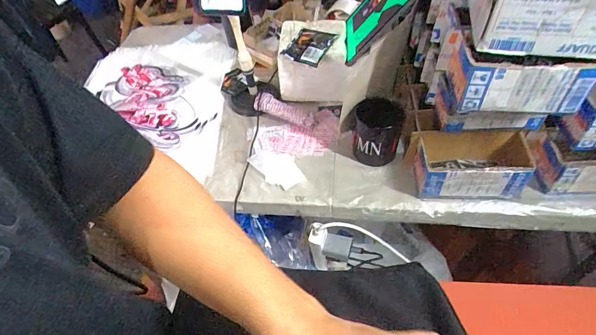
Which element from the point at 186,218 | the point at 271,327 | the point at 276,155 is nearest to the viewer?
the point at 271,327

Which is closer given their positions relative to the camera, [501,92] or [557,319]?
[557,319]

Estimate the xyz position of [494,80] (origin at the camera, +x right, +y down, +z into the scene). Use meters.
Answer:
(0.240, -0.106, 0.439)

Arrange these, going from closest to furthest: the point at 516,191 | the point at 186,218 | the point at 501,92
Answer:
the point at 186,218
the point at 501,92
the point at 516,191

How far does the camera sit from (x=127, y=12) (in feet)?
6.995

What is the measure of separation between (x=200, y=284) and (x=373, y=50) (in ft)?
1.570

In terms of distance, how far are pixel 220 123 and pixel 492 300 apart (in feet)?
1.946

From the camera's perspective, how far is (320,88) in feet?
2.388

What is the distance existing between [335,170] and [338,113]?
0.493 ft

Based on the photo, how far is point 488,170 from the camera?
52.7 centimetres

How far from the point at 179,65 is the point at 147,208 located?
0.725m

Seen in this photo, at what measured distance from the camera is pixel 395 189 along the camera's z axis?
24.11 inches

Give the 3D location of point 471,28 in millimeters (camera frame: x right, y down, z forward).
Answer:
(225, -180, 464)

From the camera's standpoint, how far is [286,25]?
75.7 cm

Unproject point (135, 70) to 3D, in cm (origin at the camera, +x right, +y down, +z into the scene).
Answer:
(-42.4, -25.2, 93.3)

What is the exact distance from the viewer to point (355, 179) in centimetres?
63.6

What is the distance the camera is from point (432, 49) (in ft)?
1.969

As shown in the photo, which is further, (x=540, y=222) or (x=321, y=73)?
(x=321, y=73)

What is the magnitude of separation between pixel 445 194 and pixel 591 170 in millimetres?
207

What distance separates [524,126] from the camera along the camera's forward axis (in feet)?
1.819

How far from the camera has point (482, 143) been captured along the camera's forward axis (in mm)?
595

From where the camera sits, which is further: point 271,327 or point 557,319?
point 557,319

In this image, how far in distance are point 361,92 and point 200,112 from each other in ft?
1.181
